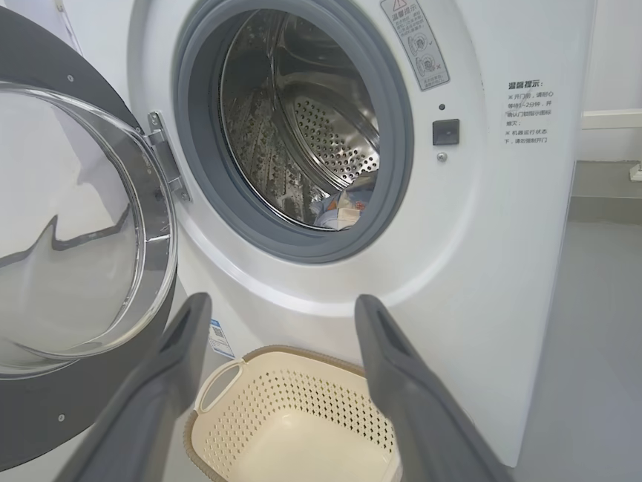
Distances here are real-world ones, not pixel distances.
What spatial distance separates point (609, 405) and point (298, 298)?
506mm

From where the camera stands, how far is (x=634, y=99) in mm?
1025

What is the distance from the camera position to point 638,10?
0.950 metres

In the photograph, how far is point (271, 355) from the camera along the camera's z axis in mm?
604

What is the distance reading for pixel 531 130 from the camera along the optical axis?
0.305 metres

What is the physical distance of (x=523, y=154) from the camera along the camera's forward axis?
315 millimetres

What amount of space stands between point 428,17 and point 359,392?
0.467m

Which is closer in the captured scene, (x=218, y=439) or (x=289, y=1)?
(x=289, y=1)

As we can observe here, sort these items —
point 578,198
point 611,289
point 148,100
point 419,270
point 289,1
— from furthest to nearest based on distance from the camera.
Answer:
point 578,198 → point 611,289 → point 148,100 → point 419,270 → point 289,1

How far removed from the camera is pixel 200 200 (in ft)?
1.879

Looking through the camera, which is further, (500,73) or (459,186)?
(459,186)

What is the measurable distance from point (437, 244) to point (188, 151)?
36.5cm

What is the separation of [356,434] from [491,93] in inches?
20.33

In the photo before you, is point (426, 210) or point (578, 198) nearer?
point (426, 210)

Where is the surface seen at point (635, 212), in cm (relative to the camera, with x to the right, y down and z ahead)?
(76.9, -6.8, 98.5)

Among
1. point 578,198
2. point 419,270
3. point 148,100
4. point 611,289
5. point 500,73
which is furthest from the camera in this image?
point 578,198

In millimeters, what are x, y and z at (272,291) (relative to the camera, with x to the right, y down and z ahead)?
(-79, 82, 580)

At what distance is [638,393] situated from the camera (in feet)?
1.952

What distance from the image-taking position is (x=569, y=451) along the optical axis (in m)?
0.528

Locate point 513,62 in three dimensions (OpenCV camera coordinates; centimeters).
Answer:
(13.7, -12.8, 29.1)

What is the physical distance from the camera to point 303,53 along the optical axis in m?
0.766

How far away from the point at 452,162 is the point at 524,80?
0.086 m

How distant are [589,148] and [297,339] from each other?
1045mm
